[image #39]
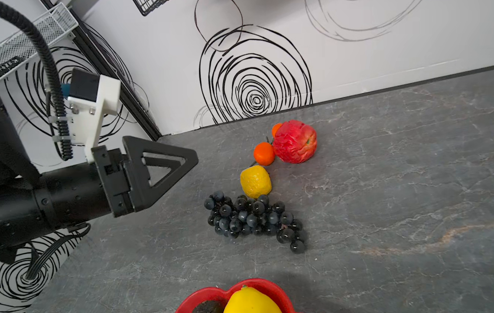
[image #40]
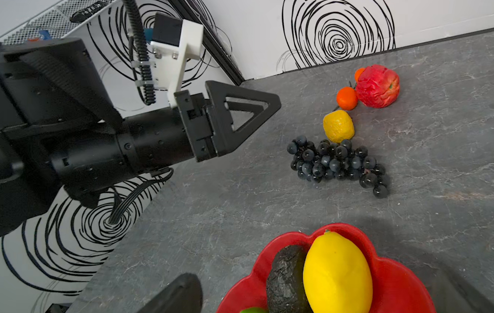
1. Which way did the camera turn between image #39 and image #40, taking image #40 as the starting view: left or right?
right
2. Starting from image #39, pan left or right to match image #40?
left
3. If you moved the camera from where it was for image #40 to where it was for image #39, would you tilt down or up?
up
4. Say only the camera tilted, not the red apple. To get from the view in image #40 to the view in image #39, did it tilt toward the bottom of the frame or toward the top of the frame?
toward the top of the frame
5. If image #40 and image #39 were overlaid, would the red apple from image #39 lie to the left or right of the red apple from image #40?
left
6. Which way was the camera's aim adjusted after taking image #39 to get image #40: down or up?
down
